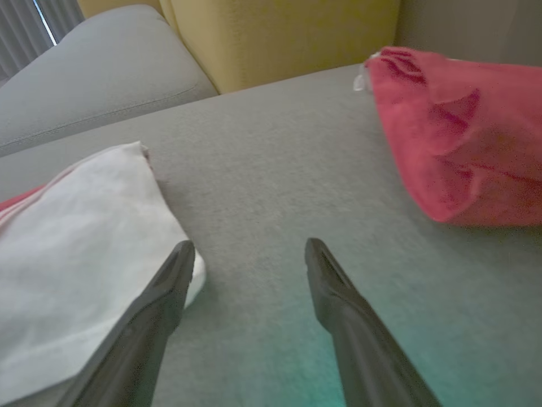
### For this photo, is pixel [358, 247] or the mustard-yellow backrest seen at [279, 39] closer to the camera?
[A] pixel [358, 247]
[B] the mustard-yellow backrest seen at [279, 39]
[A]

### For this photo, is pixel [363, 205] or pixel [380, 153] closer to the camera?
[A] pixel [380, 153]
[B] pixel [363, 205]
[B]

### For this photo, is pixel [310, 206] or pixel [196, 111] closer to the camera?
[A] pixel [310, 206]
[B] pixel [196, 111]
[A]

### What's the distance from my viewpoint to pixel [248, 83]?
[A] 999 millimeters
[B] 114 millimeters
[C] 235 millimeters
[D] 484 millimeters
[D]

### distance from camera to pixel [79, 105]?
[A] 2002 millimeters
[B] 468 millimeters
[C] 4138 millimeters
[D] 968 millimeters
[B]

